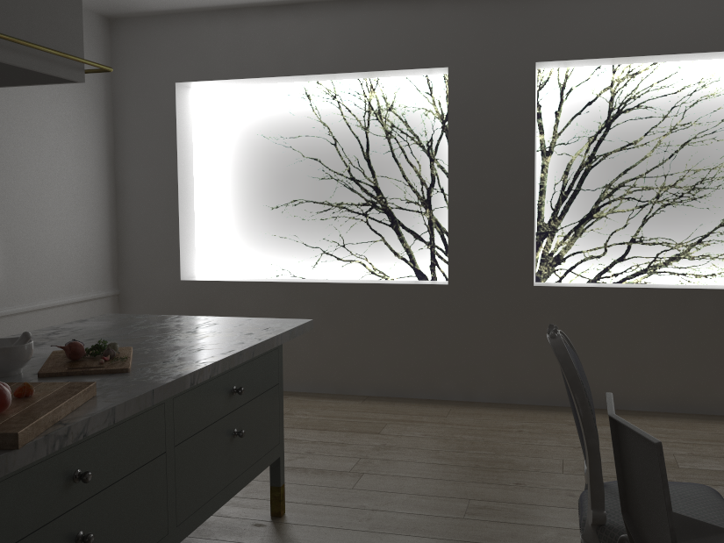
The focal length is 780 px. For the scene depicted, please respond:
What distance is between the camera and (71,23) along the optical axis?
2.06 meters

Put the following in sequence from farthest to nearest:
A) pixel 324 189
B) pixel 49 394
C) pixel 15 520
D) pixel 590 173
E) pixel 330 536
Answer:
pixel 324 189, pixel 590 173, pixel 330 536, pixel 49 394, pixel 15 520

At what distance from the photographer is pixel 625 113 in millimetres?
4649

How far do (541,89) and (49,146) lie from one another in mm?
2926

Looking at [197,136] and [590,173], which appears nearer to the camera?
[590,173]

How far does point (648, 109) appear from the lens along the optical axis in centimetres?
461

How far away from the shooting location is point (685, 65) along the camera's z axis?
4.54 meters

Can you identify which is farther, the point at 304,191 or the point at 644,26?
the point at 304,191

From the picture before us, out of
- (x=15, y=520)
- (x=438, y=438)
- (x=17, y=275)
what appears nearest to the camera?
(x=15, y=520)

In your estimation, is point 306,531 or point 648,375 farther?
point 648,375

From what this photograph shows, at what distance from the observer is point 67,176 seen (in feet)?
15.1

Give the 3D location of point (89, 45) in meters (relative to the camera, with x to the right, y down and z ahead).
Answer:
(-1.68, -1.40, 4.81)

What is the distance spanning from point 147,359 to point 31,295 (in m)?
2.49

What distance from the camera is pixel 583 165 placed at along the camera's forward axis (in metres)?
4.73

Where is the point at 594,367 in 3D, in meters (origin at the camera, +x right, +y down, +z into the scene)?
(1.31, 0.54, 4.41)

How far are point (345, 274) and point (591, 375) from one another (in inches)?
67.0

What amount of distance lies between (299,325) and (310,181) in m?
2.54

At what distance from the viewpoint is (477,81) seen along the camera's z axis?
175 inches

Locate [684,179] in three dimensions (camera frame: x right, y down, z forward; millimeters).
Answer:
(1900, -542, 4593)

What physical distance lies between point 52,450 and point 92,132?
3781mm

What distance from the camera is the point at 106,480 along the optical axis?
5.79 ft

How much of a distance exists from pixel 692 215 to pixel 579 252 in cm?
68

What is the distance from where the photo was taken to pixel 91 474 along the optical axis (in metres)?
1.66
